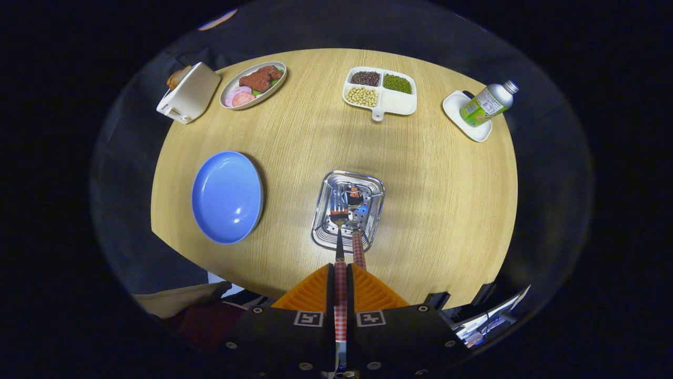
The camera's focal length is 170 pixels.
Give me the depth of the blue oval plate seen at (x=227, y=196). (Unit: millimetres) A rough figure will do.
296 millimeters
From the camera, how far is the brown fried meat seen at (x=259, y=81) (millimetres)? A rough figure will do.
287 millimeters
